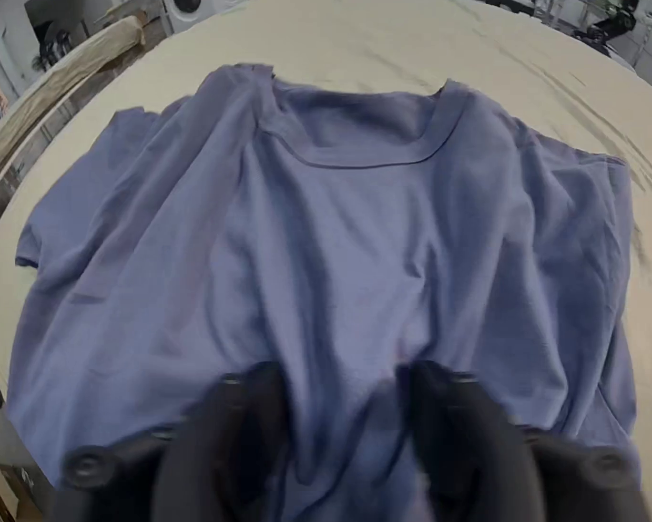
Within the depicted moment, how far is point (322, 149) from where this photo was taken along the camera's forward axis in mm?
187

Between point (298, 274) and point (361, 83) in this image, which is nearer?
point (298, 274)

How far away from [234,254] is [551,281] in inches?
8.46

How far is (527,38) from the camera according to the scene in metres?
0.289

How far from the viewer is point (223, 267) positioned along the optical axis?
164 millimetres

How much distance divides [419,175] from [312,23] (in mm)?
350

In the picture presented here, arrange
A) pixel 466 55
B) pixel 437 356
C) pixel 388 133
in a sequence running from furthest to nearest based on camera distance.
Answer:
1. pixel 466 55
2. pixel 388 133
3. pixel 437 356

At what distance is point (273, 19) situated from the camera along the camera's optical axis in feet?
1.181

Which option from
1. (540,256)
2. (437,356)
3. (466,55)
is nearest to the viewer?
(437,356)

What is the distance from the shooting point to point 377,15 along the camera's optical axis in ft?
1.049

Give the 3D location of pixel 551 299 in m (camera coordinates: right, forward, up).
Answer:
(0.150, 0.138, -0.028)

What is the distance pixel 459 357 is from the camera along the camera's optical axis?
0.410 feet

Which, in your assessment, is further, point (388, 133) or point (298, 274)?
point (388, 133)

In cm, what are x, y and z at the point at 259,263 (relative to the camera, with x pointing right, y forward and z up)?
(-3.9, 15.5, -0.2)

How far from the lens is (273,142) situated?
0.184 m

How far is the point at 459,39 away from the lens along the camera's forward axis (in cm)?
25.6

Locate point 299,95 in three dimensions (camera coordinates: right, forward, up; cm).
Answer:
(-2.5, 20.0, 13.9)

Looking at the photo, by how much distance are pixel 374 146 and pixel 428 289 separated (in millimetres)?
113

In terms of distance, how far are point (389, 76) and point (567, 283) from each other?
22.8 cm

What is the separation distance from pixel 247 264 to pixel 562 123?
0.300 meters

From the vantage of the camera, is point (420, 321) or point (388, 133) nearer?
point (420, 321)

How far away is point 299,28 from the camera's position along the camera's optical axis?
0.303 meters

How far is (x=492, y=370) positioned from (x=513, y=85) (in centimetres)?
27.6
